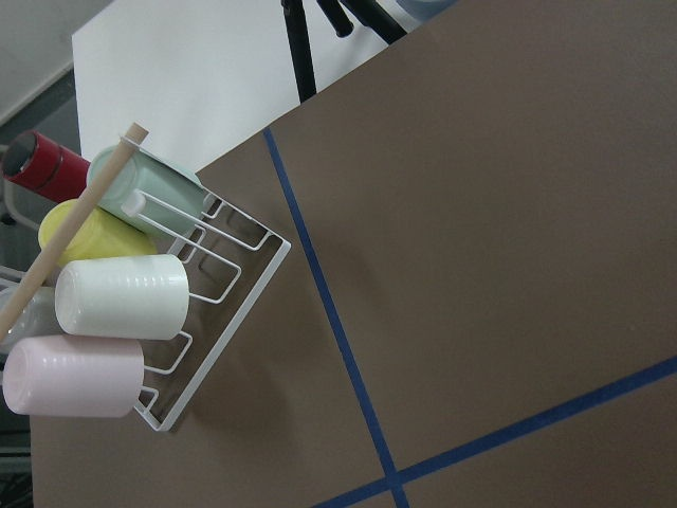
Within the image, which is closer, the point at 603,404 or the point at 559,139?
the point at 603,404

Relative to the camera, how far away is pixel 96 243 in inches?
15.62

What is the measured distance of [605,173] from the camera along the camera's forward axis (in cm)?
38.9

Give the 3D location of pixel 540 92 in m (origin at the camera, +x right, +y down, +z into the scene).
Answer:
(0.178, -0.145, 0.435)

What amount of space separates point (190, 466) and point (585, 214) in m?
0.412

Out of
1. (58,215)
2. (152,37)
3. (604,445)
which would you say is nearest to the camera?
(604,445)

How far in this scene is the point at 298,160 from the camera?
529 millimetres

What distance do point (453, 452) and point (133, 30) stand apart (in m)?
0.970

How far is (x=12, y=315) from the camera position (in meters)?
0.376

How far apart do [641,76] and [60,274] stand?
0.492 meters

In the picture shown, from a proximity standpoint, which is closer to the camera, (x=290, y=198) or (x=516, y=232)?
(x=516, y=232)

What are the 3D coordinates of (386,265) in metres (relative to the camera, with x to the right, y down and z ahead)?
(0.043, 0.008, 0.444)

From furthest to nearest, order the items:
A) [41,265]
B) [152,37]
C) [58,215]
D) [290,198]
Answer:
[152,37]
[290,198]
[58,215]
[41,265]

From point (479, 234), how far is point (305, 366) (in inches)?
7.61

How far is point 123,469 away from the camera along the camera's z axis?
0.495 metres

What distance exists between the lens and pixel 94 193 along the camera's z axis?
14.93 inches

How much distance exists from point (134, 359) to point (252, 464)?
13.9 centimetres

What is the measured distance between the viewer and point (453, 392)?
384 millimetres

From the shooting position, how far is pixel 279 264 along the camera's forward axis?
1.620ft

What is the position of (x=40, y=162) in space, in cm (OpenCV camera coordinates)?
(-33.0, -10.4, 54.3)

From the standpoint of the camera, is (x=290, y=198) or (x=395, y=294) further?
(x=290, y=198)

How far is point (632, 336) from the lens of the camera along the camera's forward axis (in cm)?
34.5

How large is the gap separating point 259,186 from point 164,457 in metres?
0.291
